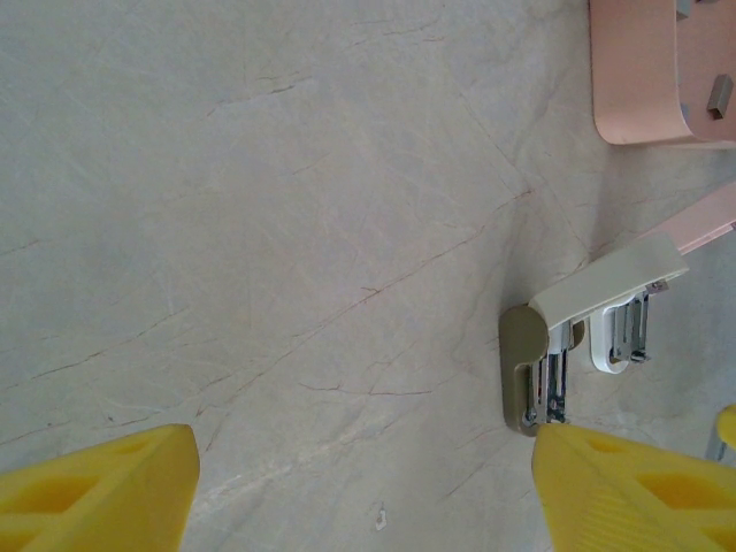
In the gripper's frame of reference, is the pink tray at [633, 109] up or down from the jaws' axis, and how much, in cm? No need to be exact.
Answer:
The TCP, moving up or down in gripper coordinates to center on the pink tray at [633, 109], needs to go 5 cm up.
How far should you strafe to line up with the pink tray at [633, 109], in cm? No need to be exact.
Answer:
It's 13 cm right.
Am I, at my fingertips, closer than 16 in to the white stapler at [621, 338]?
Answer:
yes
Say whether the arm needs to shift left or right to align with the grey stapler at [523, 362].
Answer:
I'd say right.
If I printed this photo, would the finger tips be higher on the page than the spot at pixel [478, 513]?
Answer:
Yes.
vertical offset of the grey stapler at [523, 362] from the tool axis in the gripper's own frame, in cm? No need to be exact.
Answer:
For the arm to point straight at the grey stapler at [523, 362], its up/down shift in gripper coordinates is 5 cm down.
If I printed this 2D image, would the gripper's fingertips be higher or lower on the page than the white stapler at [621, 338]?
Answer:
In the 2D image, the gripper's fingertips appear lower than the white stapler at [621, 338].
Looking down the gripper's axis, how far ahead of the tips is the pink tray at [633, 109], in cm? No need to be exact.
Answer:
Approx. 16 cm.
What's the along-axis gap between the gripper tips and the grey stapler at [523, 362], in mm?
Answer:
95 mm more.
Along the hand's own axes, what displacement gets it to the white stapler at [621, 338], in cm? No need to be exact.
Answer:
Move 14 cm right, 6 cm down and 13 cm forward.
